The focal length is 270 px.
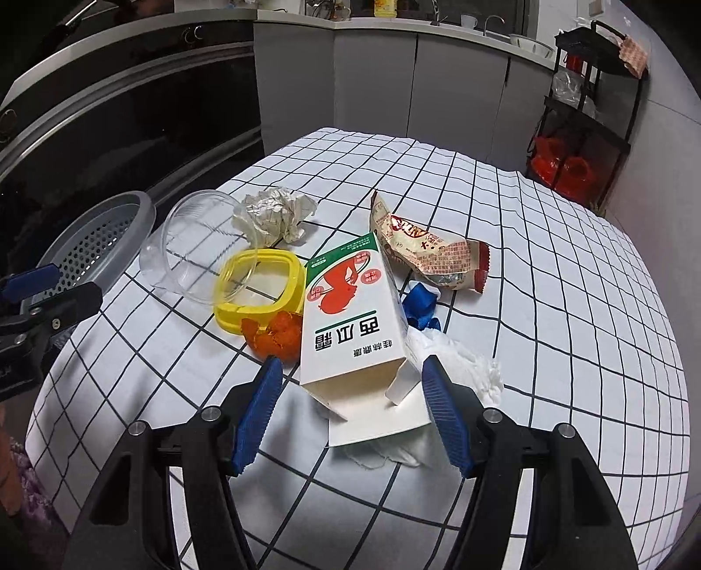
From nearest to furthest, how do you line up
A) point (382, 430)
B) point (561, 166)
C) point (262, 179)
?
point (382, 430)
point (262, 179)
point (561, 166)

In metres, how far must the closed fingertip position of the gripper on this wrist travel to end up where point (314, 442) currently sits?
0.046

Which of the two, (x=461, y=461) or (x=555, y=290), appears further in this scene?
(x=555, y=290)

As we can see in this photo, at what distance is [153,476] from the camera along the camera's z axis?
48 millimetres

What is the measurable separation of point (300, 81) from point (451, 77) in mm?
568

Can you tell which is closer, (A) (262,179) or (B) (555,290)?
(B) (555,290)

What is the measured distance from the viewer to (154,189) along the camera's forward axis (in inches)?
17.63

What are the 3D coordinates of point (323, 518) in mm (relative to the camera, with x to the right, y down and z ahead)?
(-15, 110, 102)

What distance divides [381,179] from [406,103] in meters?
0.875

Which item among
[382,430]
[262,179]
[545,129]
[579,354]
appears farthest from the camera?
[545,129]

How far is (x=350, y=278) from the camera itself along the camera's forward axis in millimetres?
147

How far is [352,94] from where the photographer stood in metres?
0.920

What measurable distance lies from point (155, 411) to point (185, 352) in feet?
0.158

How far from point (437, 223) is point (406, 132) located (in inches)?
38.07

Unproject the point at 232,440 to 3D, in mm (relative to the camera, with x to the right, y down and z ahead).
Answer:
(-35, 41, 65)

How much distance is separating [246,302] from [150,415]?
0.360 feet

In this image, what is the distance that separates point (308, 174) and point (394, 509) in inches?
13.97

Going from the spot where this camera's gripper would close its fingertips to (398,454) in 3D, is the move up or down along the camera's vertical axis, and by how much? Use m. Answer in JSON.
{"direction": "down", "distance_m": 0.045}

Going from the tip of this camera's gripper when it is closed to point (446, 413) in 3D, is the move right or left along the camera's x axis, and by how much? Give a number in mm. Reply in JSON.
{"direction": "right", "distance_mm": 32}

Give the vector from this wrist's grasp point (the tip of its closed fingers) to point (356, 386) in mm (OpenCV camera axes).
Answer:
(1, 1, -17)

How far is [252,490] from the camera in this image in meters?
0.109

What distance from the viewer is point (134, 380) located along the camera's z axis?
14.0 centimetres

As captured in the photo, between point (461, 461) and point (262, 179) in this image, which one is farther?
point (262, 179)

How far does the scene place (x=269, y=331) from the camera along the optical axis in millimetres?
152

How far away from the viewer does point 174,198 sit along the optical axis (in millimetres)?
515

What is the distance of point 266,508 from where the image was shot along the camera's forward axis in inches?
4.05

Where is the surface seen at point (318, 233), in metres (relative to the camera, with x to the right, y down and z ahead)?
(-0.031, -0.061, 0.241)
